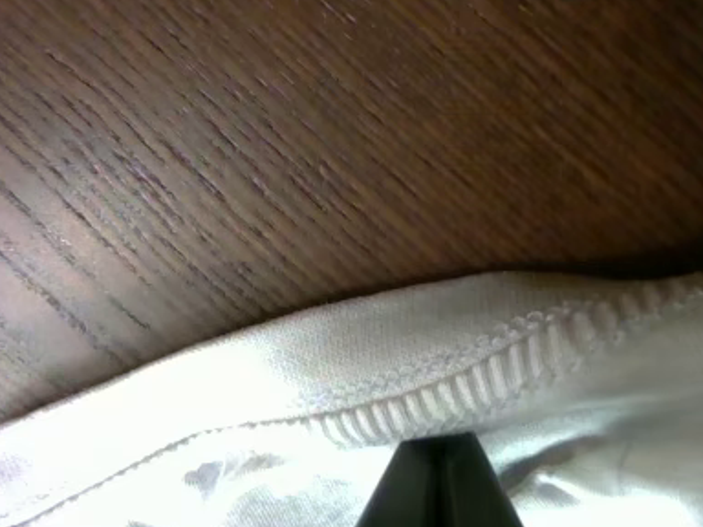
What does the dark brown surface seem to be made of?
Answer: It seems to be wood, or something finished to look like it.
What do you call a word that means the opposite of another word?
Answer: An antonym.
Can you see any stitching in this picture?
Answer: Yes, along the edge.
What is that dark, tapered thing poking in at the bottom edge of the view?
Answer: It looks like part of the gripper that goes with the camera.
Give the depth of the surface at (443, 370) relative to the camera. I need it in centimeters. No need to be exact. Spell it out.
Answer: nine centimetres
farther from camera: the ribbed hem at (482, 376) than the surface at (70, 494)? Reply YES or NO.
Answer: NO
